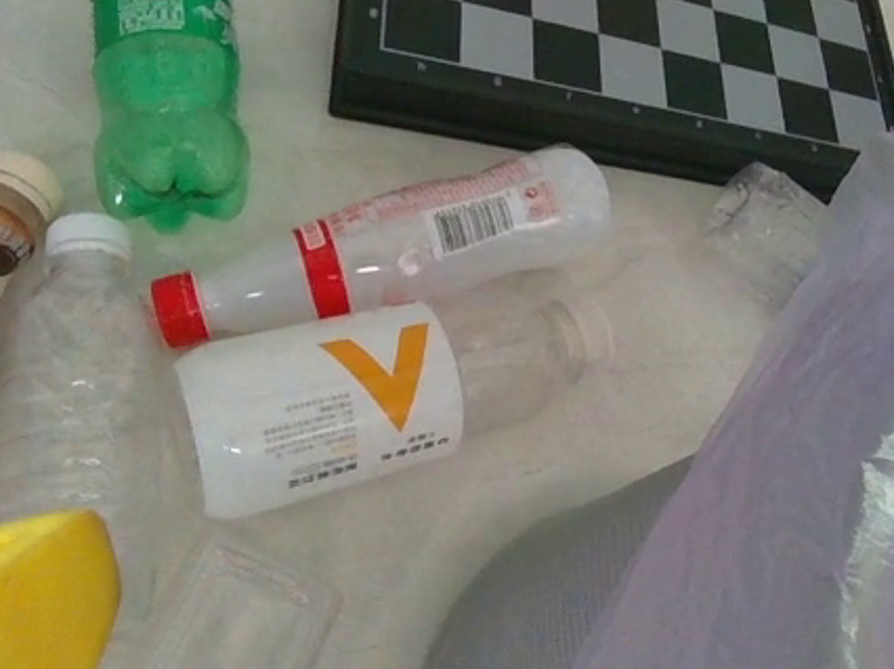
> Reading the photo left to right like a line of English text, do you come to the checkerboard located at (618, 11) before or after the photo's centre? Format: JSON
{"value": "after"}
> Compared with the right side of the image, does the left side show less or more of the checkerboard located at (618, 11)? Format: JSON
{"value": "less"}
